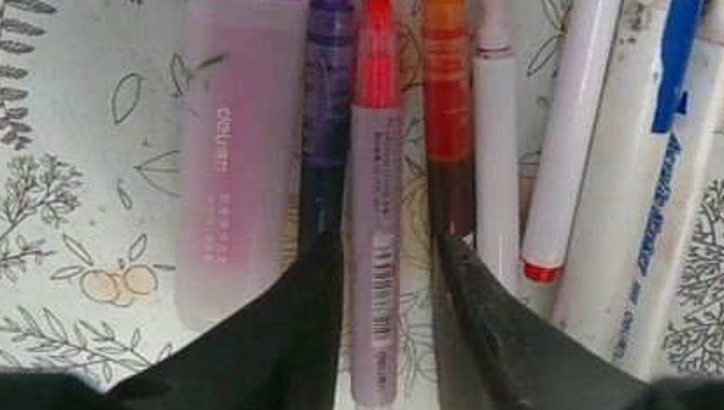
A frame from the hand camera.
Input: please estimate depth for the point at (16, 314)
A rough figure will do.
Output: about 0.19 metres
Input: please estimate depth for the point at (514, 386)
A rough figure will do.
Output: about 0.08 metres
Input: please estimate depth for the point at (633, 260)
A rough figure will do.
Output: about 0.17 metres
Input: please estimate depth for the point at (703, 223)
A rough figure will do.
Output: about 0.17 metres
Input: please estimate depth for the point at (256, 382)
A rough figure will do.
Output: about 0.08 metres
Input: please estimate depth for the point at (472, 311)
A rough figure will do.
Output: about 0.10 metres
